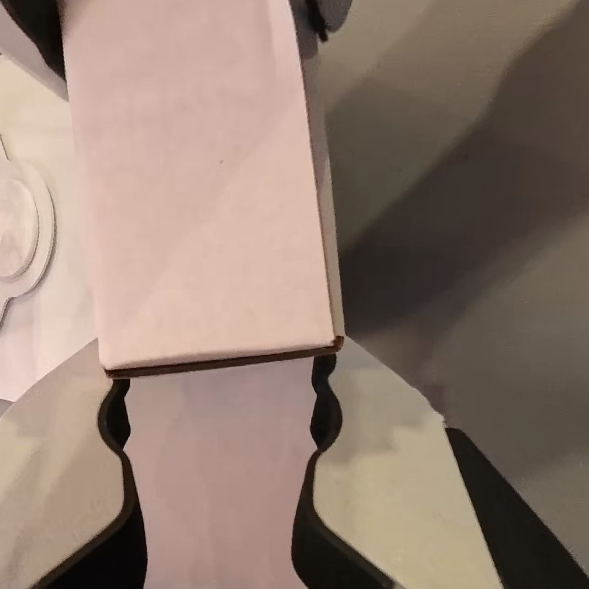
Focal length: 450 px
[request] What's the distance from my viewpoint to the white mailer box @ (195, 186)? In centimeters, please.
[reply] I'd estimate 8.7 cm.
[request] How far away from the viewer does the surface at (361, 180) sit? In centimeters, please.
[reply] About 19.2 cm.
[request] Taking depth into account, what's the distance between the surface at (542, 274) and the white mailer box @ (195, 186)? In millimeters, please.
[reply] 125 mm or so.
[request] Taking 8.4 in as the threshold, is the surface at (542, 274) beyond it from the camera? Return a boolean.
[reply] False
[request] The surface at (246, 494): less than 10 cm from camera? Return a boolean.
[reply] False
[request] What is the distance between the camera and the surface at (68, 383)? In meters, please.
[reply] Roughly 0.093 m.
